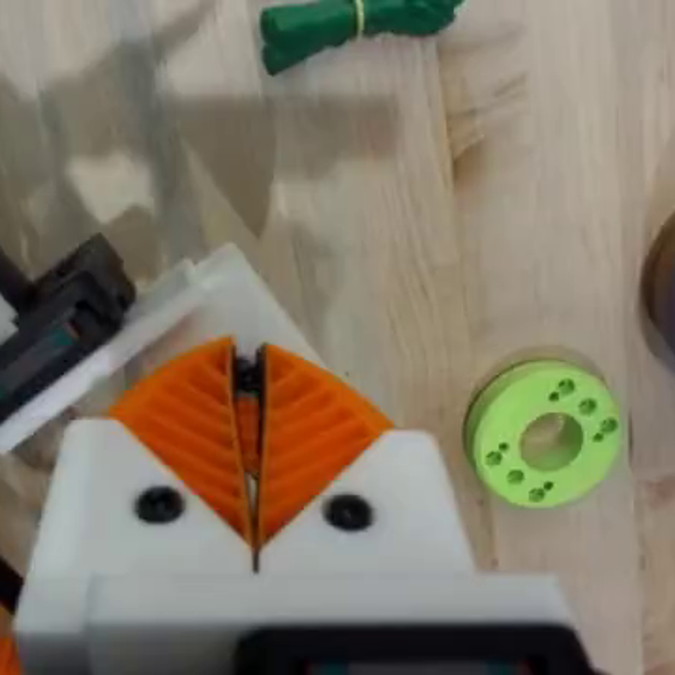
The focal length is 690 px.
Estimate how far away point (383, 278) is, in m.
0.38
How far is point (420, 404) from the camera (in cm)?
40.4
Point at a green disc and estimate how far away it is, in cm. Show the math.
Position in the image: (542, 415)
Opposite edges: (476, 466), (612, 399)
Apparent span = √((612 - 476)² + (466 - 399)²) = 152 px
Physical span ≈ 8.5 cm
Depth = focal length × physical span / apparent span = 690 × 8.5 / 152 = 38.6 cm
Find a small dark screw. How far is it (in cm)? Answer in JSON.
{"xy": [160, 503], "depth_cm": 14.1}
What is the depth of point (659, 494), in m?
0.43
